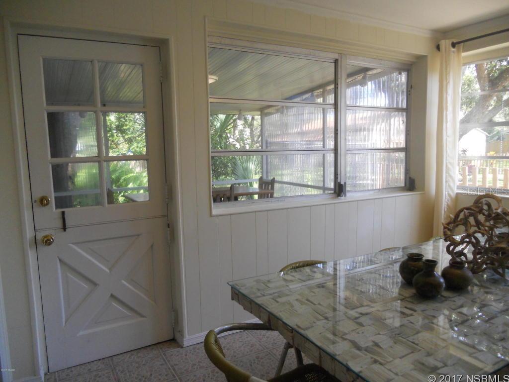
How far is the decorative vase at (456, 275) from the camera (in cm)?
175.3
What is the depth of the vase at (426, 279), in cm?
166.8
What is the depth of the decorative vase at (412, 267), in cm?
181.9
